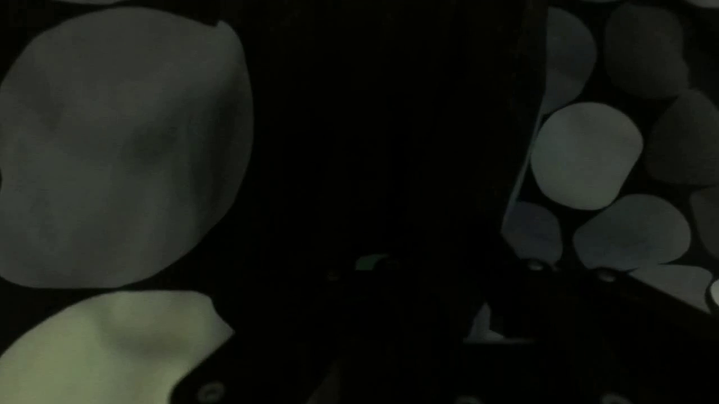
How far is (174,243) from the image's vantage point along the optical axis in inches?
6.44

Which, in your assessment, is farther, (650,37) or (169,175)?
(650,37)

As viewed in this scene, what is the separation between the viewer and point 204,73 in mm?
165

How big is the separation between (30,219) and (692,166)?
30.8 cm

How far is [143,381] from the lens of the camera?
0.157 meters

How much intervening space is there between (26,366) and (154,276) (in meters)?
0.055

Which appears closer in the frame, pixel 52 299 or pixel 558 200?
pixel 52 299

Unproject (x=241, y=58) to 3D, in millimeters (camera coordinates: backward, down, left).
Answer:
(-169, -60, 49)

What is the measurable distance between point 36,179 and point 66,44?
5.5 centimetres

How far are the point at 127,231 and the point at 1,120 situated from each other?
6.5 cm

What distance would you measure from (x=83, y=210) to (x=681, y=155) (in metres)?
0.281

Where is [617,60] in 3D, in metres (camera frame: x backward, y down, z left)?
(-0.202, -0.070, -0.126)

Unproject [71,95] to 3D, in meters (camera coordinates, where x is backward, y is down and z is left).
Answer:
(-0.162, -0.043, 0.114)

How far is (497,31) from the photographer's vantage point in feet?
0.541

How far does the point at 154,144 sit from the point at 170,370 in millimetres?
88

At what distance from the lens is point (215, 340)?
16.1cm

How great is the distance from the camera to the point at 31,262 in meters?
0.159

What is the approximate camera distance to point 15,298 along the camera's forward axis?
0.159 meters

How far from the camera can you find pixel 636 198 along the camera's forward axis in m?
0.218

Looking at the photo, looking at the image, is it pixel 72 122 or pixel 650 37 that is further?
pixel 650 37

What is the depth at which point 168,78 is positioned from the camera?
6.43 inches
